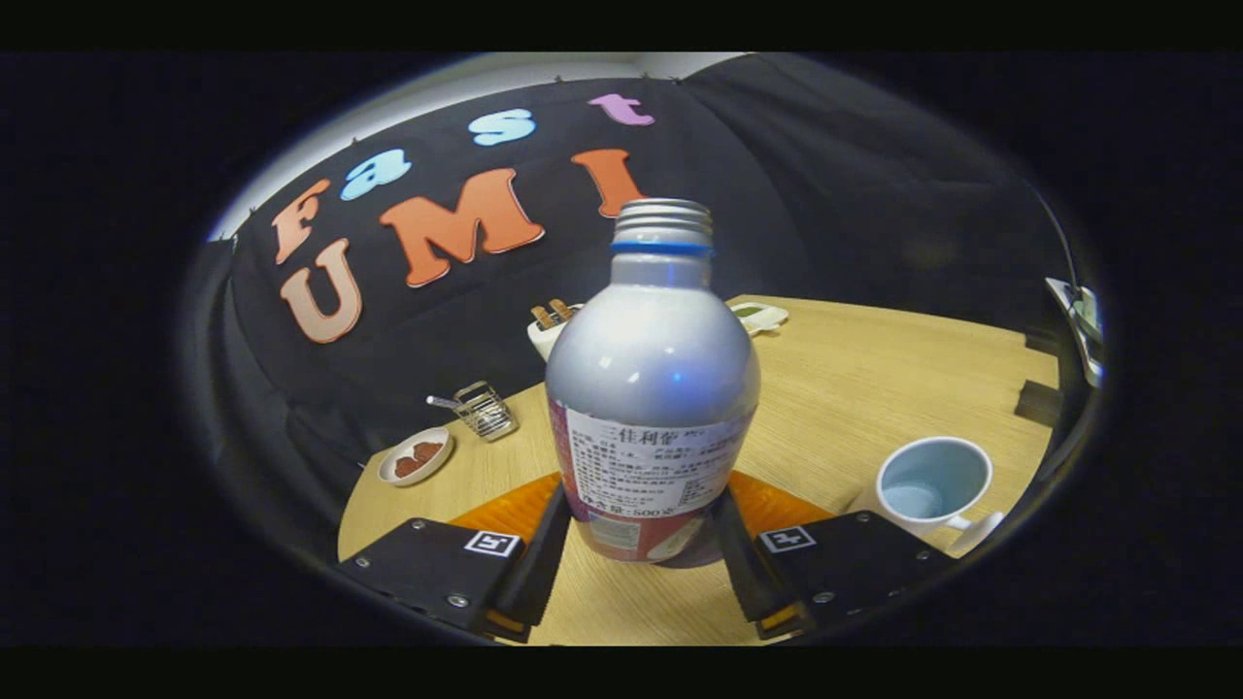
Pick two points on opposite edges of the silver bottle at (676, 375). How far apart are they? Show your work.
Real size ≈ 6.1 cm
Edges: (547, 398), (758, 361)
Apparent size = √((758 − 547)² + (398 − 361)²) = 214 px
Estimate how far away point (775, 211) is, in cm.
61.8
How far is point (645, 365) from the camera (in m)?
0.076
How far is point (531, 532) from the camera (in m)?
0.089
